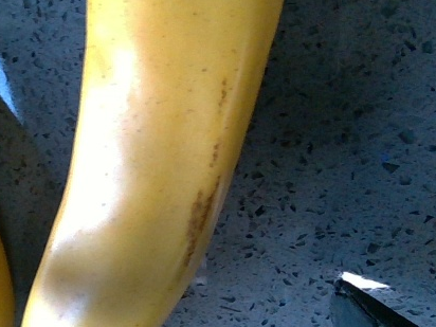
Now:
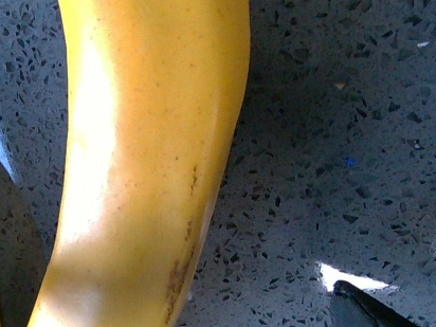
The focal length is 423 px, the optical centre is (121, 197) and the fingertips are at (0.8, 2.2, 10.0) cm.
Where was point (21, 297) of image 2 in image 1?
[33, 253]
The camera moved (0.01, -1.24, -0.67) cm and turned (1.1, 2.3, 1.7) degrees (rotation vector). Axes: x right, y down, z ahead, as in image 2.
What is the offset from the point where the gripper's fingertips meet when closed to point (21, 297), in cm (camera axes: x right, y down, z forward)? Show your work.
Match in image 1: (33, 253)
Lens distortion: small
Without the rotation = (33, 253) rotated by (-1.1, -2.3, -1.7) degrees = (17, 265)
Parallax in y = 265 - 297 = -32 px
Pixels from centre = 265 - 197 = 68 px
Depth = (focal length * move down - pixels from centre * move ahead) / parallax = (423 * (-1.24) - 68 * (-0.67)) / (-32) = (-524.52 - (-45.56)) / (-32) = -478.96 / (-32) = 15.0 cm
Right of the camera = (x - centre x) * depth / focal length = (21 - 121) * 15.0 / 423 = -3.5 cm
Down from the camera = (y - centre y) * depth / focal length = (297 - 197) * 15.0 / 423 = 3.5 cm
From the fingertips = (right, down, depth) - fingertips = (-3.5, 3.5, 15.0) - (0.8, 2.2, 10.0) = (-4.3, 1.3, 5.0) cm
Is that point where the fingertips would close? no
